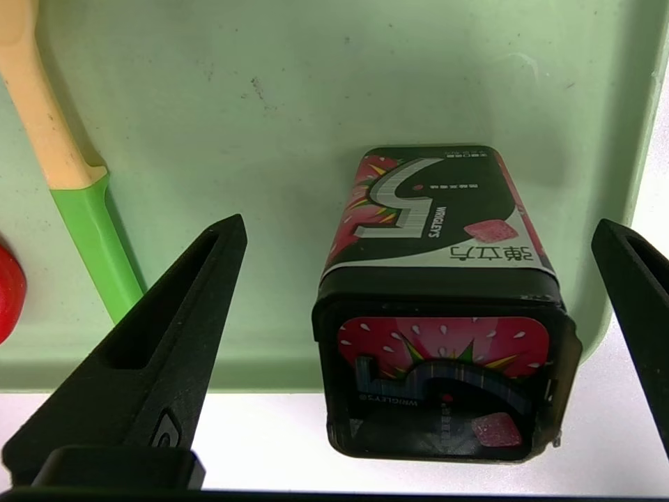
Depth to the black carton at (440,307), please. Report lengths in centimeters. 7 cm
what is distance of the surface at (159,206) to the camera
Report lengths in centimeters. 16 cm
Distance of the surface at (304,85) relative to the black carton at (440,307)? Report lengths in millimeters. 93 mm
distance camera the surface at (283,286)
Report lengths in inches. 7 in
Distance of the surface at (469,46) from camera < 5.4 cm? No
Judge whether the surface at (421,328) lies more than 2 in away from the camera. Yes
